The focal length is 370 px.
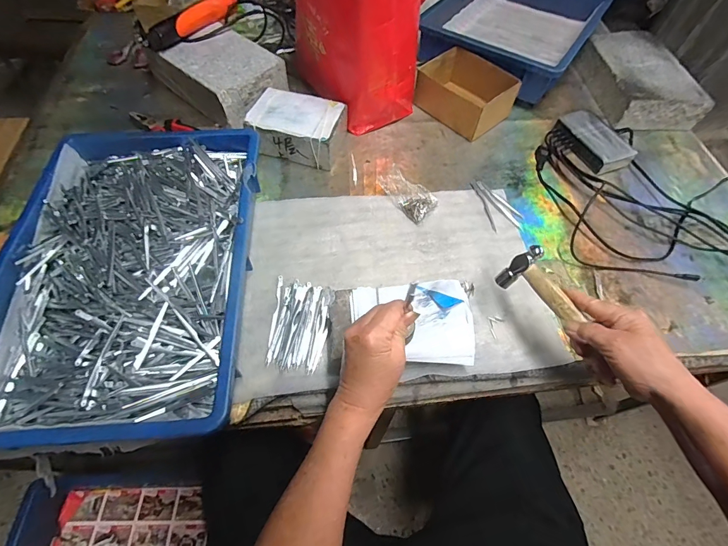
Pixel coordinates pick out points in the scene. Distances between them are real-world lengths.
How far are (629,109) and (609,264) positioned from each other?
32.6cm

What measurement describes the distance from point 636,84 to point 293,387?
2.530 ft

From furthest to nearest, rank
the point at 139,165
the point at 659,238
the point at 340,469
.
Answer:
the point at 659,238 > the point at 139,165 > the point at 340,469

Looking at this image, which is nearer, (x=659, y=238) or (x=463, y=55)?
(x=659, y=238)

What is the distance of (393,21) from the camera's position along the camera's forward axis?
1.692 feet

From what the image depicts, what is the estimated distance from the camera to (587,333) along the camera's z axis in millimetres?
356

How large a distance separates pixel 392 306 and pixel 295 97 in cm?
43.2

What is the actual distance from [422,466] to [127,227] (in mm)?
803

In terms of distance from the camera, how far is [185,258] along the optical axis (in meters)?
0.455

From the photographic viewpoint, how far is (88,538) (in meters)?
0.557

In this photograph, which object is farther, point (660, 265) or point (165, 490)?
point (165, 490)

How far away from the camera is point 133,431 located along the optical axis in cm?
34.0

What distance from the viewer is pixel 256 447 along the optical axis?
55.7cm

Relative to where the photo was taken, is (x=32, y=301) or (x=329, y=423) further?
(x=32, y=301)

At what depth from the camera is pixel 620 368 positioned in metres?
0.329

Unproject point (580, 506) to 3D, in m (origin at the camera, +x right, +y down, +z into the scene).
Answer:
(0.480, 0.518, 0.816)

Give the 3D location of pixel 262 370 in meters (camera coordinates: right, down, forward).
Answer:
(-0.120, 0.116, 0.437)

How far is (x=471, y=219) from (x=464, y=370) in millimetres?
240

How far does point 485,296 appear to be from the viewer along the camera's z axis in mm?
504

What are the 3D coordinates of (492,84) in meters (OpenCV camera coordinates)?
(0.233, -0.341, 0.668)

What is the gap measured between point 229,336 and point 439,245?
314mm

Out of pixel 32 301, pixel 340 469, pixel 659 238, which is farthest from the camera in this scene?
pixel 659 238

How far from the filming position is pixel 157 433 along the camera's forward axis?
343 millimetres
